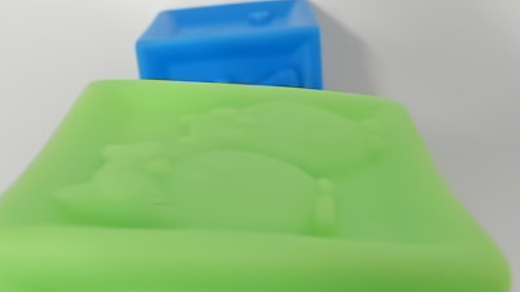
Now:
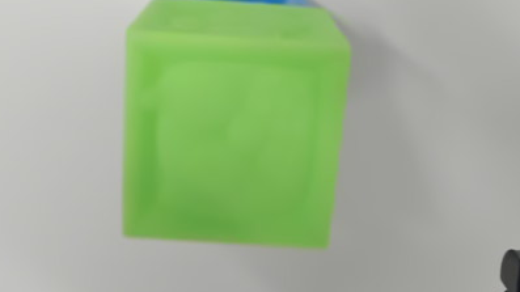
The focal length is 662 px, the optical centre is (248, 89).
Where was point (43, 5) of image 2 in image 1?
[33, 20]
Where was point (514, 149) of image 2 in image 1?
out of view
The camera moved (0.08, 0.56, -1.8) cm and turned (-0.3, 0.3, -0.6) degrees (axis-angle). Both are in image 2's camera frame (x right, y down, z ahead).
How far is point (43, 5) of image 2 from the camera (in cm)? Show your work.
Match in image 1: (33, 20)
Lens distortion: small
With the camera's turn undone = (33, 20) rotated by (0.3, -0.3, 0.6) degrees = (30, 14)
Disparity in x = 30 - 43 = -13 px
Pixels from centre = 30 - 248 = -218 px
Depth = (focal length * move right - pixels from centre * move ahead) / disparity = (662 * 0.08 - (-218) * (-1.8)) / (-13) = (52.96 - 392.4) / (-13) = -339.44 / (-13) = 26.1 cm
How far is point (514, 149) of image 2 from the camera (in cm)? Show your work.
Match in image 1: out of view, so can't triangulate
Depth by eye: about 27.7 cm
